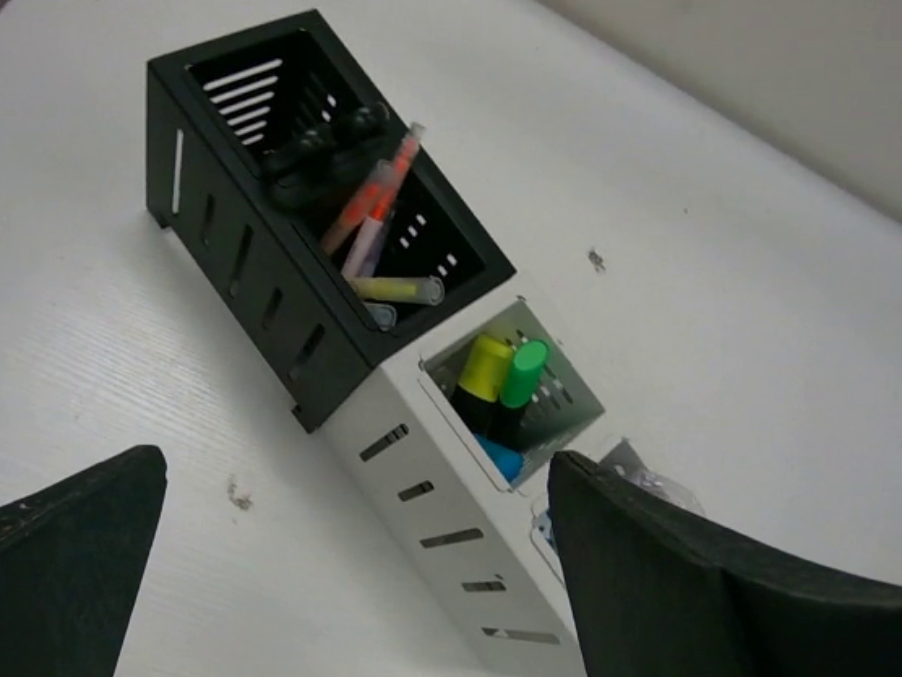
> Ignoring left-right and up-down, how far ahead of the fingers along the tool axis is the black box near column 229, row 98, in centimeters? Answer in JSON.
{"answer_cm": 26.6}
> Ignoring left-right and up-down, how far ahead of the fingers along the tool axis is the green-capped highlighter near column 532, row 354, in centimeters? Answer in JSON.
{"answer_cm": 13.9}
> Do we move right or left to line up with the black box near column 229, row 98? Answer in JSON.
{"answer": "left"}
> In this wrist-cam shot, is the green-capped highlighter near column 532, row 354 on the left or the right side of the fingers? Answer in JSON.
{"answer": "right"}
